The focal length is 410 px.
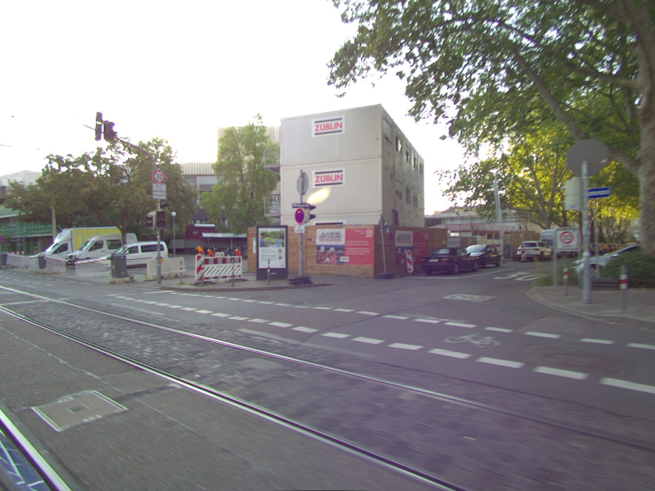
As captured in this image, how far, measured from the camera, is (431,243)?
23445 millimetres

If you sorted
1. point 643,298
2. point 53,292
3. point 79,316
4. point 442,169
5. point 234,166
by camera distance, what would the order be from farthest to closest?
point 442,169, point 234,166, point 53,292, point 643,298, point 79,316

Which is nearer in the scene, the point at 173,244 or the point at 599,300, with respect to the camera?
the point at 599,300

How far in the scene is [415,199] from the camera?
31340 millimetres

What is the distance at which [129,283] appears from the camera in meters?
19.9

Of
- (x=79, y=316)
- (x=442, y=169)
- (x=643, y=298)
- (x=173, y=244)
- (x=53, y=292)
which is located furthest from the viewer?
(x=173, y=244)

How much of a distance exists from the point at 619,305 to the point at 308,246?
14392 mm

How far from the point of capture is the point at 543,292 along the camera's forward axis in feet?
40.7

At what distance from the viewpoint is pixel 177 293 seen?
1461 centimetres

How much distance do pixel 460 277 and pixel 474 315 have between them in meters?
9.97

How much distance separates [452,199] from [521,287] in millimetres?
36273

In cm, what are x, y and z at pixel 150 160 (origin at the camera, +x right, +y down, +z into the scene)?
(-1417, -662, 3268)

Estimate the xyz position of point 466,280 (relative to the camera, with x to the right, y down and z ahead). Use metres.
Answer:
(5.72, 1.38, 16.81)

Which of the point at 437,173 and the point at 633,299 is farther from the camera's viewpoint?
the point at 437,173

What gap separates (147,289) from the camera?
1650 centimetres

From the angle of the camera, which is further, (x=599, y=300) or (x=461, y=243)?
(x=461, y=243)

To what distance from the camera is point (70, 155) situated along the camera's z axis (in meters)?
29.4

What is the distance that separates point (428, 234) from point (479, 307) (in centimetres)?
1376

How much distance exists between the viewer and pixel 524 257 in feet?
105

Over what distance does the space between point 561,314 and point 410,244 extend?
13267 millimetres

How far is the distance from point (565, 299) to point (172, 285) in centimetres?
1464

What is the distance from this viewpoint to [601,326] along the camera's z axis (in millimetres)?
7214

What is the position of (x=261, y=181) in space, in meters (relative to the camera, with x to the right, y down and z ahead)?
(-6.99, -6.69, 43.44)
